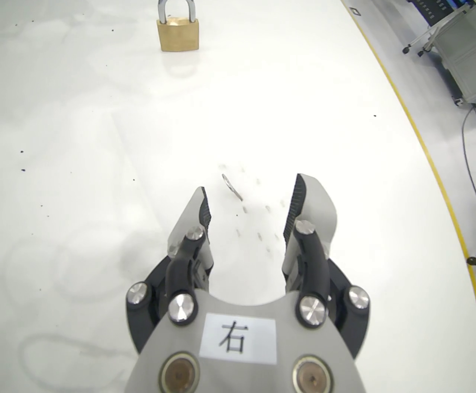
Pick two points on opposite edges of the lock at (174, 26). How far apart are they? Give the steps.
Physical span ≈ 4.6 cm
Endpoints: (157, 26), (199, 26)
Span in pixels = 199 − 157 = 42 px
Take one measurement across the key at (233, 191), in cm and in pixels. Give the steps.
Physical span ≈ 3.3 cm
Endpoints: (221, 174), (241, 201)
Span in pixels = √((241 − 221)² + (201 − 174)²) = 34 px
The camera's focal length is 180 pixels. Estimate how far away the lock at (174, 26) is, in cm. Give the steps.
Distance from the camera = focal length × physical span / span in pixels = 180 × 4.6 / 42 = 19.7 cm
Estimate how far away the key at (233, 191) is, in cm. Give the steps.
Distance from the camera = focal length × physical span / span in pixels = 180 × 3.3 / 34 = 17.5 cm
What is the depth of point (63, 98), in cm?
16.9
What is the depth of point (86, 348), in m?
0.123
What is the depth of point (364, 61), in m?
0.277
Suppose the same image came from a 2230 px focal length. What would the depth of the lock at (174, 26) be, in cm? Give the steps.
Distance from the camera = focal length × physical span / span in pixels = 2230 × 4.6 / 42 = 244.2 cm
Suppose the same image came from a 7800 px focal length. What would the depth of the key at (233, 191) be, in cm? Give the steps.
Distance from the camera = focal length × physical span / span in pixels = 7800 × 3.3 / 34 = 757.1 cm
